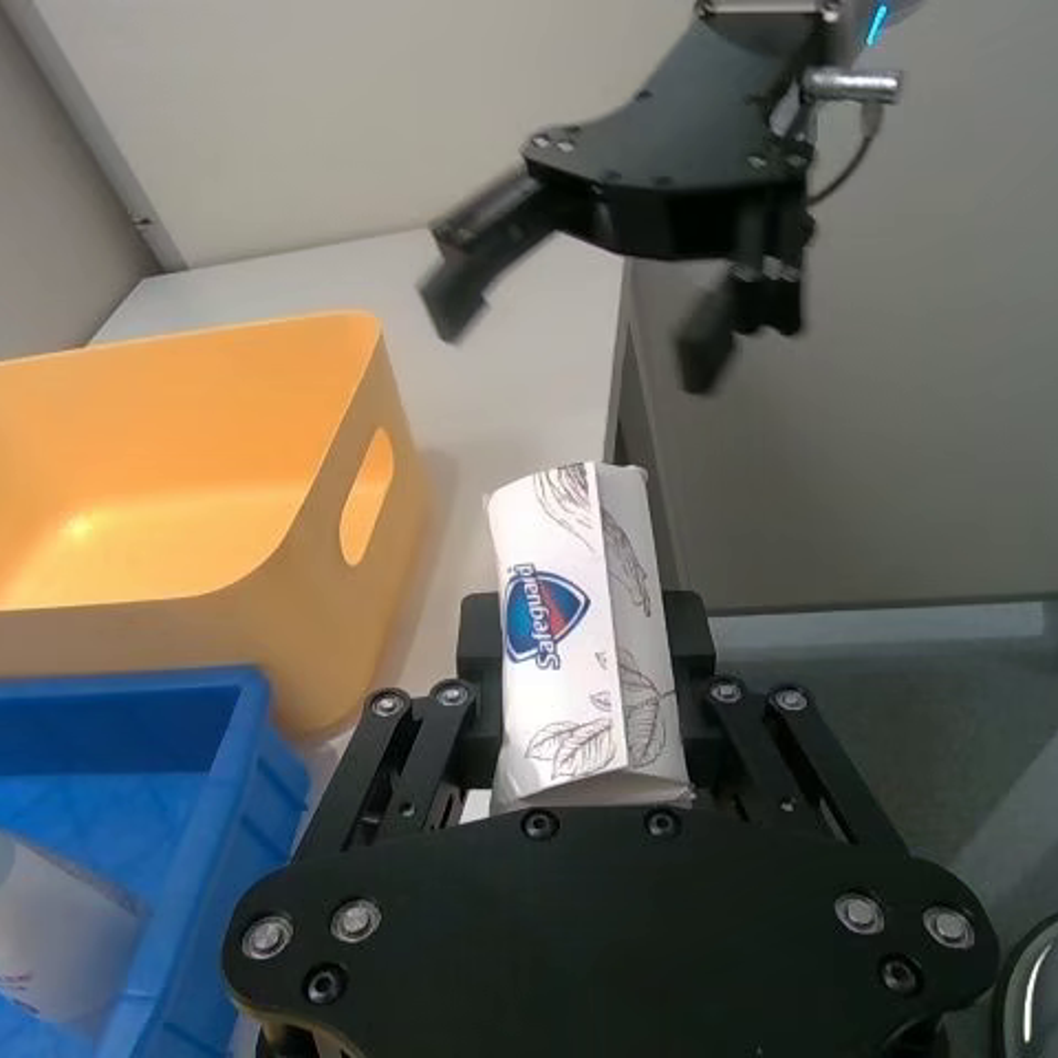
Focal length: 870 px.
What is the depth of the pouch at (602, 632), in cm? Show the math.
Physical size ≈ 2.9 cm
Edges: (503, 637), (666, 629)
Size in the image = √((666 - 503)² + (637 - 629)²) = 163 px
Depth = focal length · physical size / size in the image = 870 · 2.9 / 163 = 15.5 cm
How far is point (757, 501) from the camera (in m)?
1.106
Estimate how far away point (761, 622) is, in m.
1.311
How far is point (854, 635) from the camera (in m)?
1.260
